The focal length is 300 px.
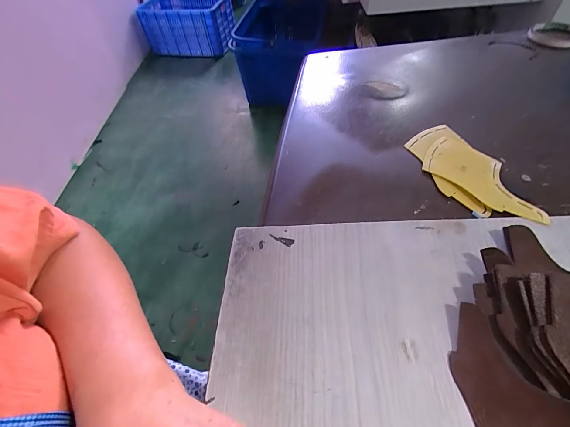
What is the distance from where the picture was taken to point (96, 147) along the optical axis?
2.30 meters

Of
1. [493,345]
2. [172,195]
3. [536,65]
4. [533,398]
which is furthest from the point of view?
[172,195]

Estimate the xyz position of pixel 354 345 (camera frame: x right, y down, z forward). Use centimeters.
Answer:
(5.4, 10.2, 23.1)

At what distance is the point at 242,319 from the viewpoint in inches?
9.85

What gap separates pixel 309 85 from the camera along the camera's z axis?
0.70m

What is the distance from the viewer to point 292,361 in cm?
22.3

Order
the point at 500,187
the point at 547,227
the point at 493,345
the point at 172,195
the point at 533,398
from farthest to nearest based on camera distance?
the point at 172,195 → the point at 500,187 → the point at 547,227 → the point at 493,345 → the point at 533,398

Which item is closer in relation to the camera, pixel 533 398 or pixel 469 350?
pixel 533 398

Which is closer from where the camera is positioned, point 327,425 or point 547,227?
point 327,425

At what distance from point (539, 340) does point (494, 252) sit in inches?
2.96

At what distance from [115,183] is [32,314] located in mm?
1957

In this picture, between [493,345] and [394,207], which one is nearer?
[493,345]

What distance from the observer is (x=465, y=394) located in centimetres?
20.9

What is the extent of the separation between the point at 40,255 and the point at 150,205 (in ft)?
4.95

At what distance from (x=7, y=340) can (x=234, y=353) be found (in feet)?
0.49

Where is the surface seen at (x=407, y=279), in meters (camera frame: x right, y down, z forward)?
(0.107, 0.058, 0.263)

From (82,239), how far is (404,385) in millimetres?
322

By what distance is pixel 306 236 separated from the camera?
0.30 metres

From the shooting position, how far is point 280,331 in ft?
0.78

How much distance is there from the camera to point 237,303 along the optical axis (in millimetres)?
260

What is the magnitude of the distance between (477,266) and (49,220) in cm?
38.4

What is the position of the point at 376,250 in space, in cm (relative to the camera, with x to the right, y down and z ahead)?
(8.6, 3.5, 28.4)

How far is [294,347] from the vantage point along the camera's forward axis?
0.751 feet
